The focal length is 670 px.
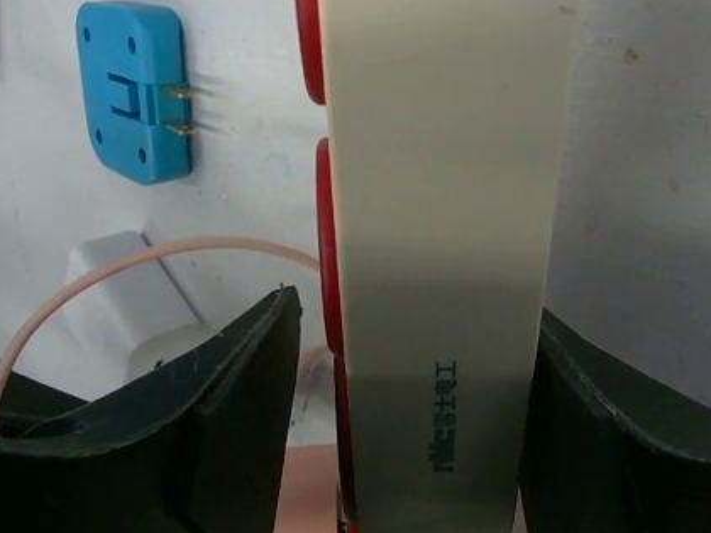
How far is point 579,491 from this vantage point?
0.08m

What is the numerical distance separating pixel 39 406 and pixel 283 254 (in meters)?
0.09

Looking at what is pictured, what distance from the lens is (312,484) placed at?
15.7 cm

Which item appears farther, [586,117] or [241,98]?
[241,98]

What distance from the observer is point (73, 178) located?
0.35 metres

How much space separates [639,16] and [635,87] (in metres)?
0.01

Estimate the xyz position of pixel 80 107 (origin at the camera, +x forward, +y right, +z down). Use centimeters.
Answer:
(31.5, -12.8, -7.4)

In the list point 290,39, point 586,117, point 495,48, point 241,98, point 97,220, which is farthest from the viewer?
point 97,220

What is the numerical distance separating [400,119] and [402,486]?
0.06m

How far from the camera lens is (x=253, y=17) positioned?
204mm

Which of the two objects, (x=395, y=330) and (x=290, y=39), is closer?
(x=395, y=330)

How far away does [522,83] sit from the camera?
2.92 inches

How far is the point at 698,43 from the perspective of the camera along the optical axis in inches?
4.45

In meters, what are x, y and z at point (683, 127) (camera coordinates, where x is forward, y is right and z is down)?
(0.120, 0.062, -0.026)

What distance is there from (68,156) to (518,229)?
310mm

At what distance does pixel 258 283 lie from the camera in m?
0.24

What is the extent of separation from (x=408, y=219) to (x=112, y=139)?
209mm

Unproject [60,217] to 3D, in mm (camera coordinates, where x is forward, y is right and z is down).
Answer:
(374, -161, -27)

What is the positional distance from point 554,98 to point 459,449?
0.192ft

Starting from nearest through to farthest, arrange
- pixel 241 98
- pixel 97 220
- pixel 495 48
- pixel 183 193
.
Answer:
pixel 495 48 < pixel 241 98 < pixel 183 193 < pixel 97 220

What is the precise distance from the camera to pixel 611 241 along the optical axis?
137 millimetres

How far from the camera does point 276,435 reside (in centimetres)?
12.3

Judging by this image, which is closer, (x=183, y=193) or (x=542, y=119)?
(x=542, y=119)
